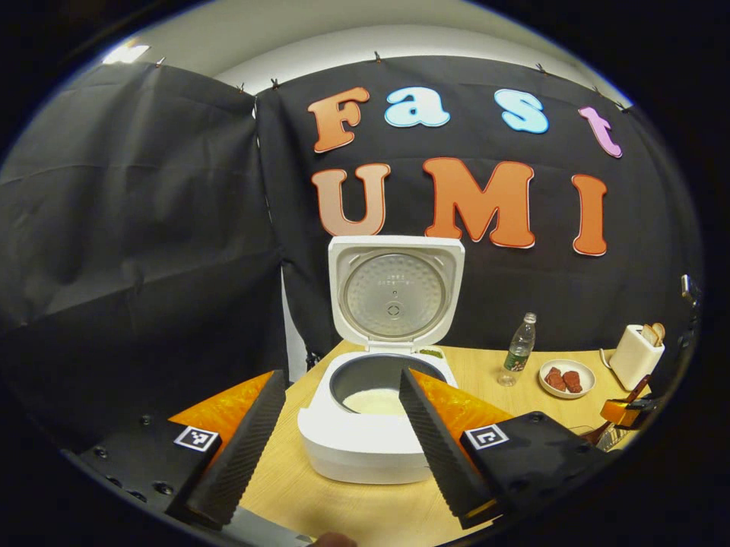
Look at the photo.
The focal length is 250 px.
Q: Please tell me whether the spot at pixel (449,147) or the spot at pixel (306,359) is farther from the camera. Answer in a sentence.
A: Comparing the spot at pixel (306,359) and the spot at pixel (449,147), the more distant object is the spot at pixel (306,359).
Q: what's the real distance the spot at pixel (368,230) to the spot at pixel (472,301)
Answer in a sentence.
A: Going straight from the spot at pixel (368,230) to the spot at pixel (472,301) covers 47.8cm.
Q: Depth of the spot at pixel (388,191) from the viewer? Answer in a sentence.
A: From the lens, the spot at pixel (388,191) is about 82.9cm away.
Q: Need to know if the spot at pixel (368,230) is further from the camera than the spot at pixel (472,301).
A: Yep
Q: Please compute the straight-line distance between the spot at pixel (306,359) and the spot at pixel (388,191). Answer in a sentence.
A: The vector from the spot at pixel (306,359) to the spot at pixel (388,191) has a length of 113.2cm.
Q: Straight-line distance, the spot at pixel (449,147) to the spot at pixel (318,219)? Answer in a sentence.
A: The actual distance between the spot at pixel (449,147) and the spot at pixel (318,219) is close to 65.5cm.
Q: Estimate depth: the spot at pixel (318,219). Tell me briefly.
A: The spot at pixel (318,219) sits 105.8cm from the camera.
